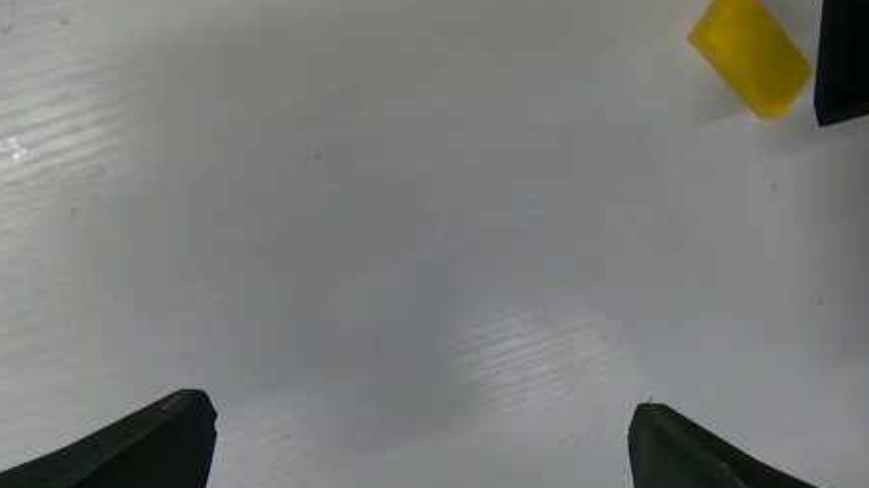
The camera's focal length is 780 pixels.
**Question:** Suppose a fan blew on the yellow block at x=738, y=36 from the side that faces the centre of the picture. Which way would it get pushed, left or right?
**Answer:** Right

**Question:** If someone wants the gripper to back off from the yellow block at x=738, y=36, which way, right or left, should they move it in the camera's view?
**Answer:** Left

